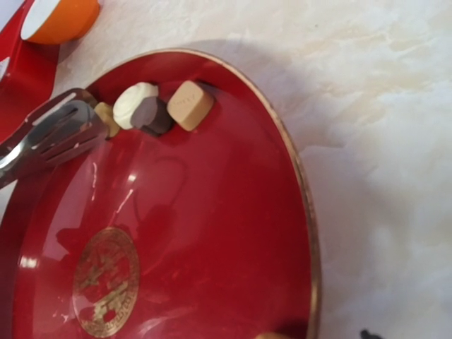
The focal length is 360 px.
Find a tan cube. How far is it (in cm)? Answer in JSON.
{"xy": [190, 104], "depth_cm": 20.7}
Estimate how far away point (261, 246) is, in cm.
15.7
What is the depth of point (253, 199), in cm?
16.9
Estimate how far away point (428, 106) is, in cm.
13.6
